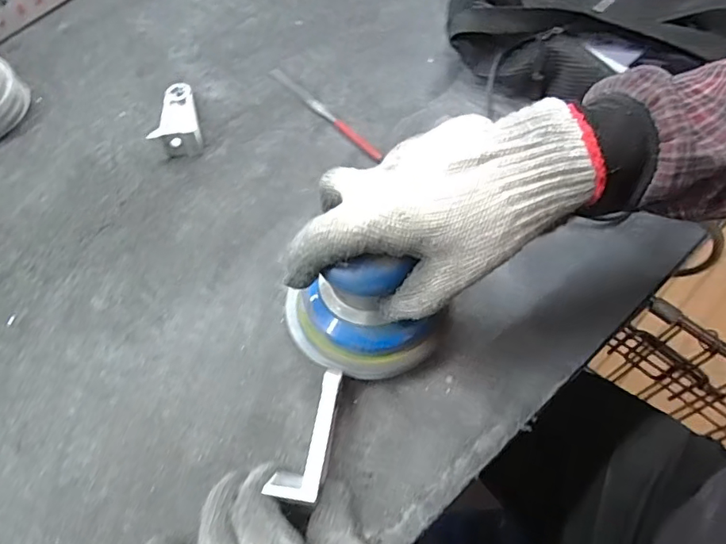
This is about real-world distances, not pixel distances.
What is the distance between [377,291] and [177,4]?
1.686 ft

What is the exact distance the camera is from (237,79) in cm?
54.2

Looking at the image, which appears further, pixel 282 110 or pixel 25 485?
pixel 282 110

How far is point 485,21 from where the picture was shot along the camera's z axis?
0.49 metres

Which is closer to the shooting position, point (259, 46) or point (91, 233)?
point (91, 233)

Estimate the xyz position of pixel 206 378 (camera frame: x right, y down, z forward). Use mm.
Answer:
(-116, 79, 365)

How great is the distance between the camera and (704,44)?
19.10 inches

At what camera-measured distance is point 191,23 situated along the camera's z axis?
58.7 cm

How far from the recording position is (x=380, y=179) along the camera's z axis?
29.5 cm

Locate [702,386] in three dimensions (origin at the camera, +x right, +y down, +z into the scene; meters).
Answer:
(0.486, 0.165, 0.760)

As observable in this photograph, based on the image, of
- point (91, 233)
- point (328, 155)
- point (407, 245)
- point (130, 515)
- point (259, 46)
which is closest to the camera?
point (407, 245)

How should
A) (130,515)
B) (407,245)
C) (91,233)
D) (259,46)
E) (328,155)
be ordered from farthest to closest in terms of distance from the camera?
(259,46), (328,155), (91,233), (130,515), (407,245)

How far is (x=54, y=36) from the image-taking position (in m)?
0.58

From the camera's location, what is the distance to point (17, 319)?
388mm

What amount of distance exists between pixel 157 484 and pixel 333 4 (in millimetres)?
555

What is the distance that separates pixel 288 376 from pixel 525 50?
0.38m

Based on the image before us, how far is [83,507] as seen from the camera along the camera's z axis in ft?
1.04

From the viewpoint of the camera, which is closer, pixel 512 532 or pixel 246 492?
pixel 246 492

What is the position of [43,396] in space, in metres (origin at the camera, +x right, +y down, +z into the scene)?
(-0.236, 0.092, 0.355)

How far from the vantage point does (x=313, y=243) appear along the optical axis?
287 mm

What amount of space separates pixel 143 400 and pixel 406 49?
1.495 feet

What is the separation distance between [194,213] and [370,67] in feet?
0.85

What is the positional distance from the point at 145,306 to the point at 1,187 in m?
0.21
